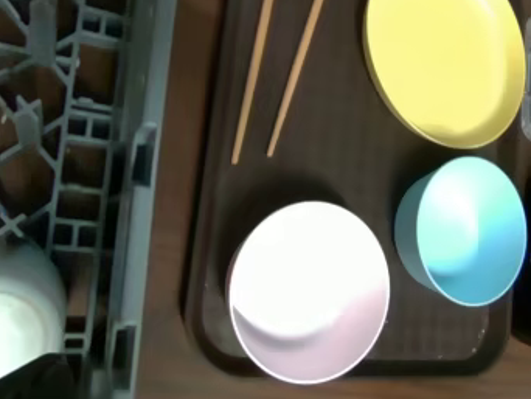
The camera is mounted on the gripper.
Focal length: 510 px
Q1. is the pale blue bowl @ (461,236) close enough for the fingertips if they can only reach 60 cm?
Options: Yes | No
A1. Yes

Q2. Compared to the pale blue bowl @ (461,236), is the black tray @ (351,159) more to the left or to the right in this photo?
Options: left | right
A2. left

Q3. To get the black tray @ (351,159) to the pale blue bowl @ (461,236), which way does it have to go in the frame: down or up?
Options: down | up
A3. down

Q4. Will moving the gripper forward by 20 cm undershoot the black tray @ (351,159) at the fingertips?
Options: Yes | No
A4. Yes

